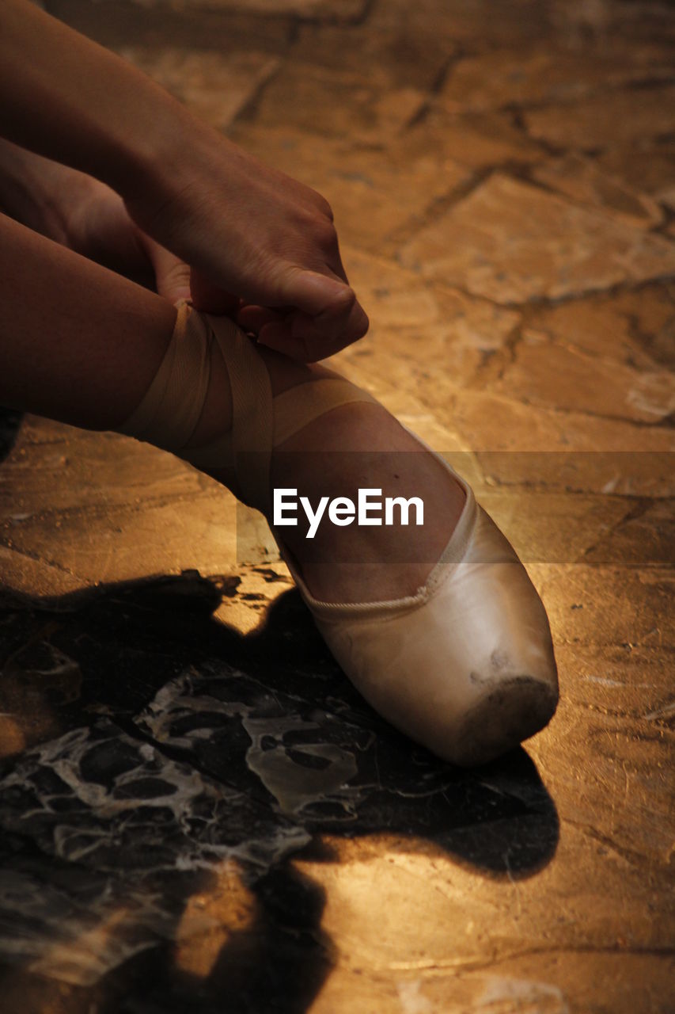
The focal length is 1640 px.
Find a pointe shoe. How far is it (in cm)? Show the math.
Location: (404, 642)
Edges: (173, 333), (534, 731)
Apparent size = sqrt((534 - 173)^2 + (731 - 333)^2) = 537 px
Actual size: about 20.0 cm
Depth = focal length * actual size / apparent size = 1640 * 20.0 / 537 = 61.1 cm
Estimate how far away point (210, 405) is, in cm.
63.7
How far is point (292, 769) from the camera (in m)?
0.594
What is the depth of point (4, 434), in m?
0.780
